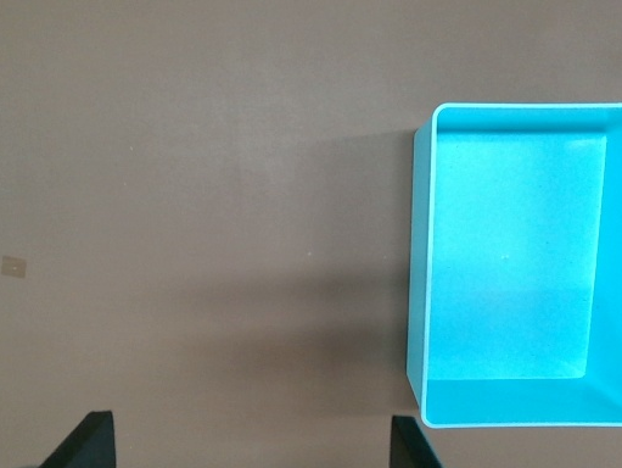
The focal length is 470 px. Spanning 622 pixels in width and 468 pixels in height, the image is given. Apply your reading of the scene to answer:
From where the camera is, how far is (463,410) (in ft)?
1.634

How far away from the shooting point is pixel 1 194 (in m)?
0.532

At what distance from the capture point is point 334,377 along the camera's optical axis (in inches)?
22.40

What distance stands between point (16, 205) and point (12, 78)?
0.143 metres

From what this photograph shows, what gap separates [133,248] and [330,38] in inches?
12.91

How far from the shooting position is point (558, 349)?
0.576m

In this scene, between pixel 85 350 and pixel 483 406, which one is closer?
pixel 483 406

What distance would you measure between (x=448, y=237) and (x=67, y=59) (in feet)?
1.573

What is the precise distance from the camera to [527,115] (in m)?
0.488

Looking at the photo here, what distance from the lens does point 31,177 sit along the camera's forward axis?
53.2 cm

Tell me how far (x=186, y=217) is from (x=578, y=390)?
49.6 centimetres

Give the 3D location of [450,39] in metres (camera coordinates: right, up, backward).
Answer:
(0.155, 0.215, -0.539)

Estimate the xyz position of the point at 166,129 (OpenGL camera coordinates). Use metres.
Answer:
(-0.165, 0.118, -0.534)

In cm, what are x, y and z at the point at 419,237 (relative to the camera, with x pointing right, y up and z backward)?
(11.5, -0.4, -51.0)

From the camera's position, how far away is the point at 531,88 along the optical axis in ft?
1.798

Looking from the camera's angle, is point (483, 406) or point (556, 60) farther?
point (556, 60)

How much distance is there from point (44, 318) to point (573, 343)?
0.641m

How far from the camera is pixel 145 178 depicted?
538 millimetres

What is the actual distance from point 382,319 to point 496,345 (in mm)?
142

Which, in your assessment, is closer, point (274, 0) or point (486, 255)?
point (274, 0)

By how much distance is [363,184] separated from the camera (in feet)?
1.804
